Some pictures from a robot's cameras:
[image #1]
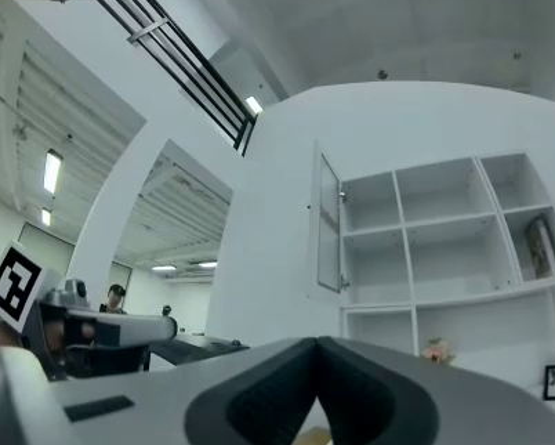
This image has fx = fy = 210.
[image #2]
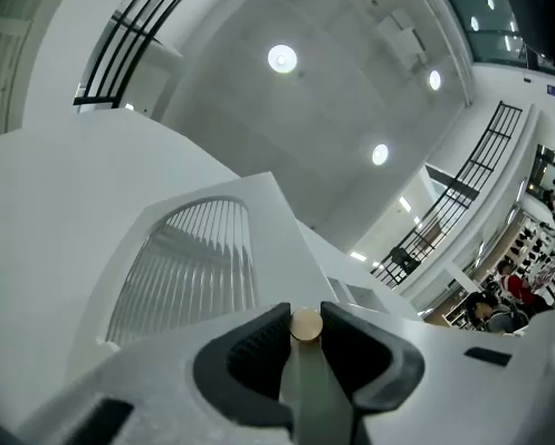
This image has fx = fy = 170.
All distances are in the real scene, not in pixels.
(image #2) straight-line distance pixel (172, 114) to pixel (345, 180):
4.992 m
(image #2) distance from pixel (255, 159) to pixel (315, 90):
2.409 m
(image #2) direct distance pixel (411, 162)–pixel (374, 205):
2.077 m
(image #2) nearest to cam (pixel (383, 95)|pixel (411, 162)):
pixel (383, 95)
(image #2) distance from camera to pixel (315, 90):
3.533 m
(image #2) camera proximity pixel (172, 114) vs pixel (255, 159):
pixel (172, 114)
